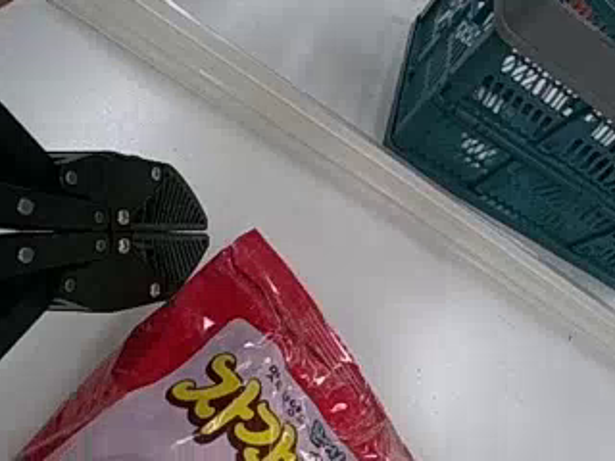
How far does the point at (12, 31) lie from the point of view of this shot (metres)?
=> Approx. 0.25 m
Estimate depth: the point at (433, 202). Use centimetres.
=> Approx. 28 cm
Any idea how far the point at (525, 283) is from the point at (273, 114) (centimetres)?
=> Approx. 23 cm
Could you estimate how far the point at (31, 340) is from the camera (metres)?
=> Approx. 0.19 m
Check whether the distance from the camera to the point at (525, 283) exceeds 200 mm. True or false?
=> True
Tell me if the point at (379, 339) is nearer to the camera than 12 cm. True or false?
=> False
